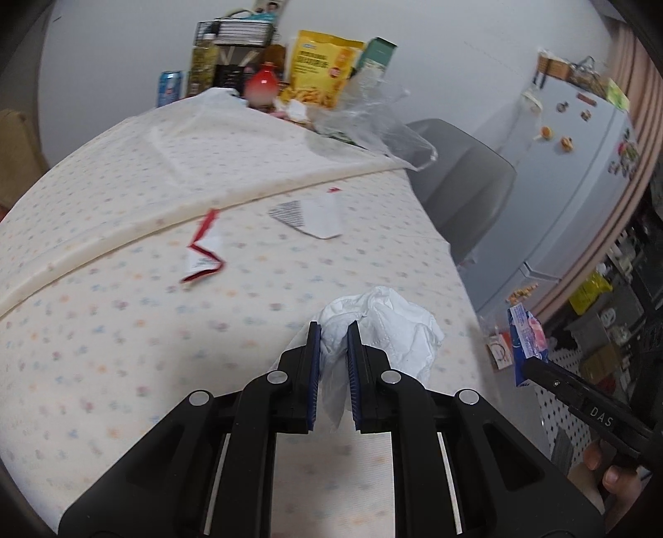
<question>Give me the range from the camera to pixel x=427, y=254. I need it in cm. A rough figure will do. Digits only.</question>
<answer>33</answer>
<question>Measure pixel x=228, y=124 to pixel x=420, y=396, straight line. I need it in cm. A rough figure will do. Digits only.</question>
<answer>50</answer>
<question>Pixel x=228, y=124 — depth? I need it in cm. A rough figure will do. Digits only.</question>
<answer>40</answer>
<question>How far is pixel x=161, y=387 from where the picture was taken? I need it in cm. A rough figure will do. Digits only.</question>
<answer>12</answer>
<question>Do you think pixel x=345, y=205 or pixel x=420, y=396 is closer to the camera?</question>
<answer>pixel x=420, y=396</answer>
